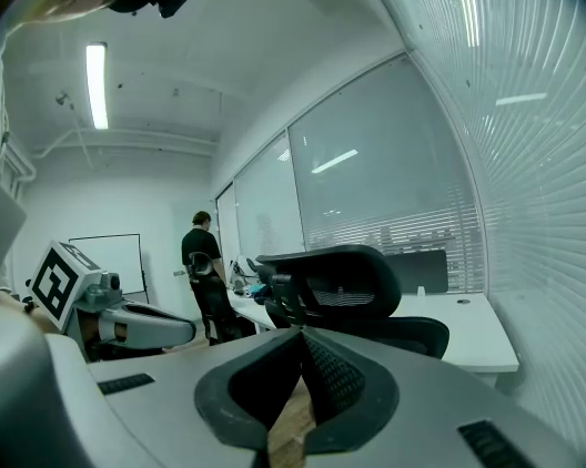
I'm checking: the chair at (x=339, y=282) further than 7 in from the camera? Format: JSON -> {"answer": true}
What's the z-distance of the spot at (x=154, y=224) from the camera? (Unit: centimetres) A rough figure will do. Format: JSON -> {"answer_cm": 259}
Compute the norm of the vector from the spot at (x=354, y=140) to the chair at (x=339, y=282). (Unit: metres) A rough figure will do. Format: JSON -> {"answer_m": 1.16}
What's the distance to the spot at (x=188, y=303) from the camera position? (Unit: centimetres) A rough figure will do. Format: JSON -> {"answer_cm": 265}
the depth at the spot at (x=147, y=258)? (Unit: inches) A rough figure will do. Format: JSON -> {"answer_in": 95}
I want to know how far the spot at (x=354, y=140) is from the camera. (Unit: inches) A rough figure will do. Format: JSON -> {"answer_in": 43}
